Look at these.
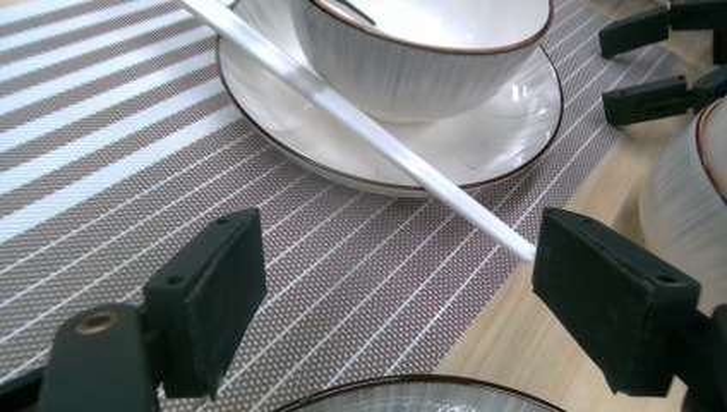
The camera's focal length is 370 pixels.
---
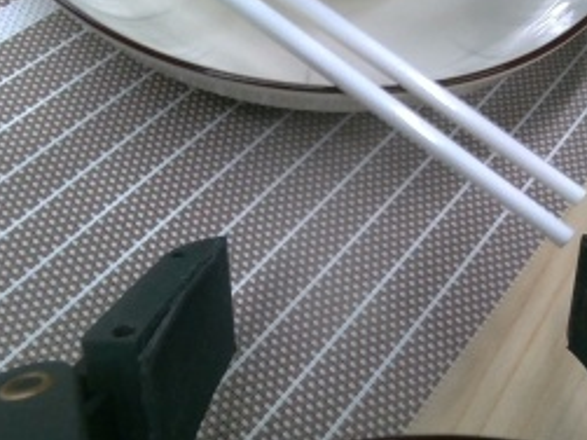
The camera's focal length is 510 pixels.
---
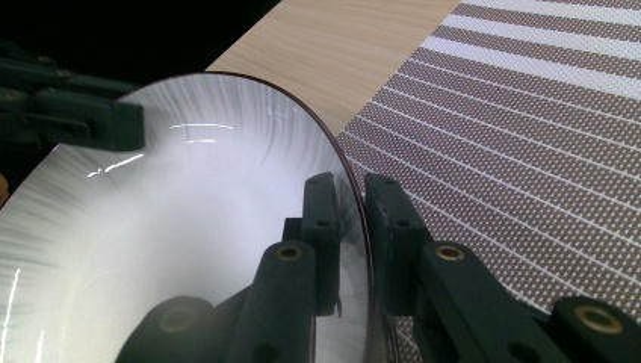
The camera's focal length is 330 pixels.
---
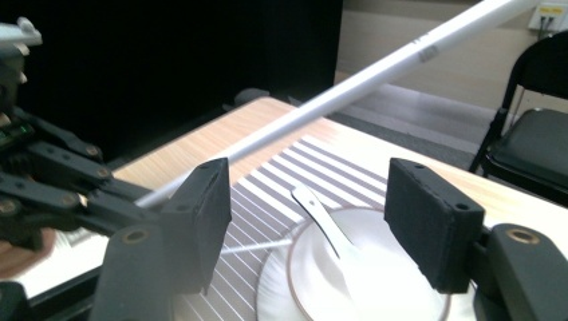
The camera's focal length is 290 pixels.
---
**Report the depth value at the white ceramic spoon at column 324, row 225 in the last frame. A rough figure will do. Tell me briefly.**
0.24m or so.

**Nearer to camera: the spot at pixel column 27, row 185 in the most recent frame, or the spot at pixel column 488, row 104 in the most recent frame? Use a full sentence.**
That would be the spot at pixel column 27, row 185 in the most recent frame.

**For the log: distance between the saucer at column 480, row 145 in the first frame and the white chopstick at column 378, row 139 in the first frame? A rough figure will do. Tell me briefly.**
roughly 0.07m

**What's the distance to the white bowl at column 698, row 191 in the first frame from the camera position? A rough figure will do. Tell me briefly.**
About 0.13m from the camera.

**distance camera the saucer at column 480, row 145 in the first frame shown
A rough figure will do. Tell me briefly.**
Approximately 0.20m.

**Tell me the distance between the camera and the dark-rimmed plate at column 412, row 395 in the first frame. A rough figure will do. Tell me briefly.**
Depth: 0.10m.

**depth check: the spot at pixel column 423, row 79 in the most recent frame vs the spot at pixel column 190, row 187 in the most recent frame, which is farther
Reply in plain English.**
The spot at pixel column 423, row 79 in the most recent frame, by depth.

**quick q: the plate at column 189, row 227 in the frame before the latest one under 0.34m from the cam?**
yes

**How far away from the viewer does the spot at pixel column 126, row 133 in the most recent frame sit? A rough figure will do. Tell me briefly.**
Looks like 1.34m.

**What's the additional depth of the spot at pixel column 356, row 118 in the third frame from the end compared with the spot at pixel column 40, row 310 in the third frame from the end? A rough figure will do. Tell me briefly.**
Roughly 0.02m.

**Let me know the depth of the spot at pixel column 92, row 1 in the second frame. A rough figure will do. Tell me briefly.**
It's roughly 0.14m from the lens.

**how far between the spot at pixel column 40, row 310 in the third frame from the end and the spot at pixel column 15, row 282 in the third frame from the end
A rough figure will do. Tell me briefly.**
Estimated: 0.01m.

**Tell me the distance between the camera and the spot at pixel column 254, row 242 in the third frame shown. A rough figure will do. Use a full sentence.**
The spot at pixel column 254, row 242 in the third frame shown sits about 0.16m away.

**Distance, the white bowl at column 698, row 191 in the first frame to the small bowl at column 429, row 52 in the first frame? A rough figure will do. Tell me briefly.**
~0.11m

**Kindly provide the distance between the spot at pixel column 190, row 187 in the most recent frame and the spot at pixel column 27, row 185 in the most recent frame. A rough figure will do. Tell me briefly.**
Just about 0.13m.

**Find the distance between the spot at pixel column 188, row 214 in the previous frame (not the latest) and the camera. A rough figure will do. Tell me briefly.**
About 0.17m from the camera.

